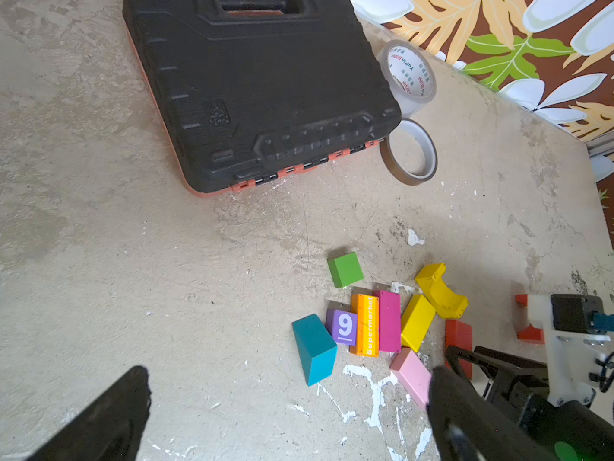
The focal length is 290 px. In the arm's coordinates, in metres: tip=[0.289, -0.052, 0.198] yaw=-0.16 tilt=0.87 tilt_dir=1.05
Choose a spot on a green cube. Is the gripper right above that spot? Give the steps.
Green cube: pixel (344, 267)
Spot straight below the gripper: (203, 350)
Error right in the picture ≈ 0.141 m
Error up in the picture ≈ 0.075 m
Picture right, in the arm's axes = (cos(yaw), sin(yaw)) = (cos(-0.16), sin(-0.16)) = (0.987, -0.159)
Picture up, in the arm's axes = (-sin(yaw), cos(yaw)) = (0.159, 0.987)
Move = error right × picture right + error up × picture up = 0.141 × (0.987, -0.159) + 0.075 × (0.159, 0.987) = (0.151, 0.052) m
Goal = tip + move = (0.289, -0.052) + (0.151, 0.052) = (0.440, 0.000) m
Length of the move = √(0.151² + 0.052²) = 0.160 m
Lined up (within 0.02 m)? 0.160 ≥ 0.02, so no
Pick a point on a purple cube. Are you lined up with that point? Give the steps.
Purple cube: pixel (341, 321)
Spot straight below the gripper: (203, 350)
Error right in the picture ≈ 0.134 m
Error up in the picture ≈ 0.023 m
Picture right, in the arm's axes = (cos(yaw), sin(yaw)) = (cos(-0.16), sin(-0.16)) = (0.987, -0.159)
Picture up, in the arm's axes = (-sin(yaw), cos(yaw)) = (0.159, 0.987)
Move = error right × picture right + error up × picture up = 0.134 × (0.987, -0.159) + 0.023 × (0.159, 0.987) = (0.136, 0.001) m
Goal = tip + move = (0.289, -0.052) + (0.136, 0.001) = (0.425, -0.051) m
Length of the move = √(0.136² + 0.001²) = 0.136 m
Lined up (within 0.02 m)? 0.136 ≥ 0.02, so no
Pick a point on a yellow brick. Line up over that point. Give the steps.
Yellow brick: pixel (364, 304)
Spot straight below the gripper: (203, 350)
Error right in the picture ≈ 0.165 m
Error up in the picture ≈ 0.039 m
Picture right, in the arm's axes = (cos(yaw), sin(yaw)) = (cos(-0.16), sin(-0.16)) = (0.987, -0.159)
Picture up, in the arm's axes = (-sin(yaw), cos(yaw)) = (0.159, 0.987)
Move = error right × picture right + error up × picture up = 0.165 × (0.987, -0.159) + 0.039 × (0.159, 0.987) = (0.169, 0.012) m
Goal = tip + move = (0.289, -0.052) + (0.169, 0.012) = (0.458, -0.040) m
Length of the move = √(0.169² + 0.012²) = 0.169 m
Already lined up (within 0.02 m)? 0.169 ≥ 0.02, so no
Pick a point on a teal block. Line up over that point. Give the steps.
Teal block: pixel (315, 342)
Spot straight below the gripper: (203, 350)
Error right in the picture ≈ 0.101 m
Error up in the picture ≈ 0.004 m
Picture right, in the arm's axes = (cos(yaw), sin(yaw)) = (cos(-0.16), sin(-0.16)) = (0.987, -0.159)
Picture up, in the arm's axes = (-sin(yaw), cos(yaw)) = (0.159, 0.987)
Move = error right × picture right + error up × picture up = 0.101 × (0.987, -0.159) + 0.004 × (0.159, 0.987) = (0.100, -0.012) m
Goal = tip + move = (0.289, -0.052) + (0.100, -0.012) = (0.389, -0.064) m
Length of the move = √(0.100² + (-0.012)²) = 0.101 m
Already lined up (within 0.02 m)? 0.101 ≥ 0.02, so no
